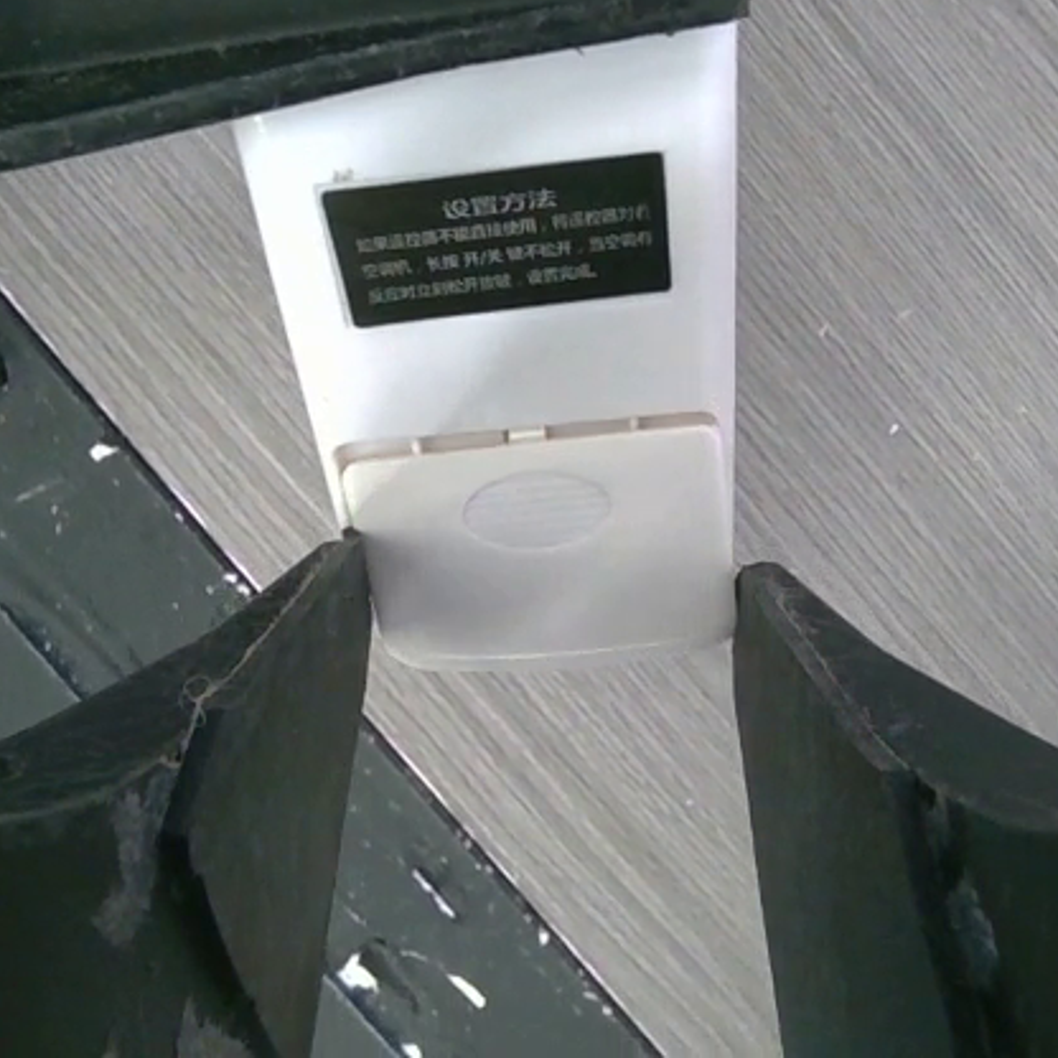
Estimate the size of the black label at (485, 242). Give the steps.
Real size ≈ 3.5 cm
Endpoints: (340, 260), (666, 221)
Size in pixels = √((666 − 340)² + (260 − 221)²) = 328 px
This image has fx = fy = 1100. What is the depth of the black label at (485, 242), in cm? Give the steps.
Depth = focal length × real size ÷ size in pixels = 1100 × 3.5 ÷ 328 = 11.7 cm
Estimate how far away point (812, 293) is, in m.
0.309
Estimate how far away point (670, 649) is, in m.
0.149
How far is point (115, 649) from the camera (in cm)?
32.5
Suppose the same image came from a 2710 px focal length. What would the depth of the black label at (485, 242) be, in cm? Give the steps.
Depth = focal length × real size ÷ size in pixels = 2710 × 3.5 ÷ 328 = 28.9 cm
